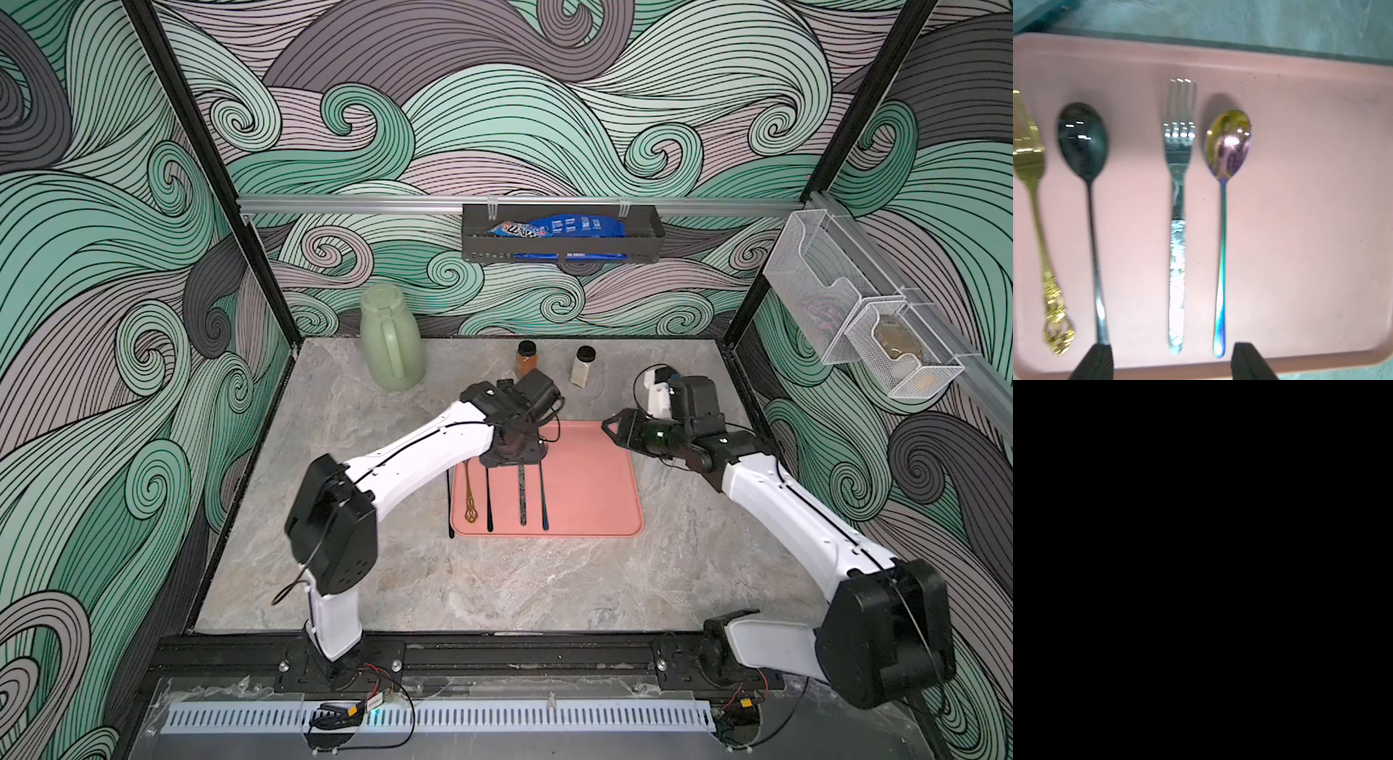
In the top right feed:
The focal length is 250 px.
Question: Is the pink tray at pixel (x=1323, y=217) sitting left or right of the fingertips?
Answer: Right.

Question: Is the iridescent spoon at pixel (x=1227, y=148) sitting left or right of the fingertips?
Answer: Right.

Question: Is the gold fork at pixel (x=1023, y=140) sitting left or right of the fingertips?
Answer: Left.

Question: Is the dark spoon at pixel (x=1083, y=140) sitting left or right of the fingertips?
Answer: Left.

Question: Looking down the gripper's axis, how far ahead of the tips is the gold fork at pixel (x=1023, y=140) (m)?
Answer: 0.145m.

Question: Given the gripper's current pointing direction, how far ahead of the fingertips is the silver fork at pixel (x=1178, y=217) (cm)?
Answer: 13.9cm.

